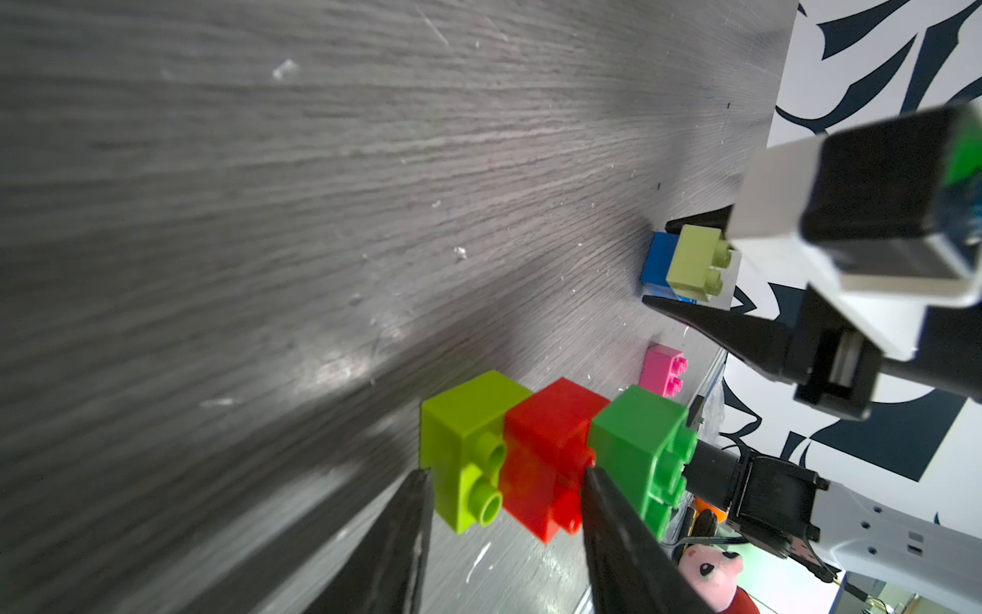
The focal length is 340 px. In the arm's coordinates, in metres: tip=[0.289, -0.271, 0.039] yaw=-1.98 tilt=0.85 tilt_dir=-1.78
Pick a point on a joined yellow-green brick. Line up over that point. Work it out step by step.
Joined yellow-green brick: at (467, 435)
Spot straight below the gripper: (500, 489)
Gap right in the picture ~ -0.007 m
Gap up in the picture ~ 0.020 m
Picture right, in the arm's axes = (cos(yaw), sin(yaw)) = (cos(-1.98), sin(-1.98)) = (-0.398, -0.917)
Picture up, in the arm's axes = (-sin(yaw), cos(yaw)) = (0.917, -0.398)
Move = gap right * picture right + gap up * picture up = -0.007 * (-0.398, -0.917) + 0.020 * (0.917, -0.398) = (0.021, -0.002) m
Goal = tip + move = (0.289, -0.271) + (0.021, -0.002) = (0.310, -0.273) m
Distance to move = sqrt(0.021**2 + (-0.002)**2) = 0.021 m
Lined up to begin with (within 0.02 m)? 0.021 >= 0.02, so no
